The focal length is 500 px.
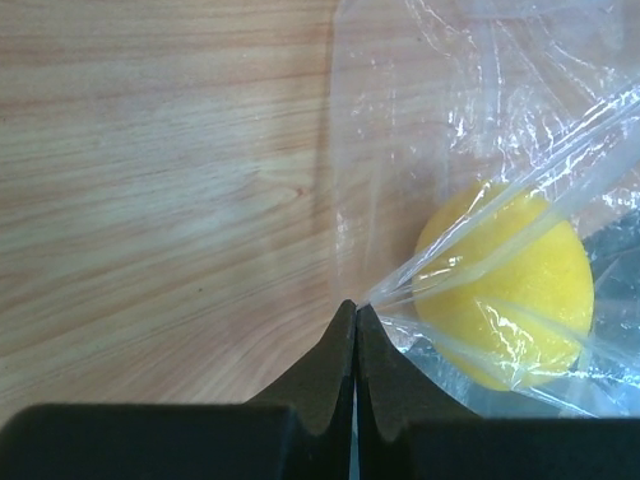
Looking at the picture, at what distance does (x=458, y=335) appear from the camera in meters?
0.17

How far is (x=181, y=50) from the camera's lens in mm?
137

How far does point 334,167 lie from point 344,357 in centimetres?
8.9

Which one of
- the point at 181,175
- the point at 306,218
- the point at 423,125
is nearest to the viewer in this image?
the point at 181,175

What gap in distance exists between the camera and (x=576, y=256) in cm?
17.4

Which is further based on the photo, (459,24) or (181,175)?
(459,24)

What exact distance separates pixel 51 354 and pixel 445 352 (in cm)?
11.9

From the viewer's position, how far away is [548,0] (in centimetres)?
21.9

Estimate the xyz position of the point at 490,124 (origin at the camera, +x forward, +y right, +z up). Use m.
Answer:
(0.210, 0.073, 0.050)

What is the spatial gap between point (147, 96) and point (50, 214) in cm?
3.9

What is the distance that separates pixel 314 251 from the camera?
176 mm

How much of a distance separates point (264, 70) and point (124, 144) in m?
0.05

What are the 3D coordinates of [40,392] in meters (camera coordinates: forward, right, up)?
(0.135, -0.073, -0.040)

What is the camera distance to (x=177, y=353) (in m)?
0.15

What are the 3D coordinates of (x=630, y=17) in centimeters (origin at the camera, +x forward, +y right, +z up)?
(25.8, 17.0, 12.2)

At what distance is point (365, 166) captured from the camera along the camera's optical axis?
18.1 cm

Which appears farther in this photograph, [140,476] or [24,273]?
[24,273]

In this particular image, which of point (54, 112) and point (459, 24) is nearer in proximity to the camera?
point (54, 112)

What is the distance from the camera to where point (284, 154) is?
6.36 inches

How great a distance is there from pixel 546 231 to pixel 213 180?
11.6 cm

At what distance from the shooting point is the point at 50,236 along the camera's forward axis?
0.423 ft

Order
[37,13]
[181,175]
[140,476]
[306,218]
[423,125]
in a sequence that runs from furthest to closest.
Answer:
[423,125], [306,218], [181,175], [37,13], [140,476]

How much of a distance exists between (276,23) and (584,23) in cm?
17.3
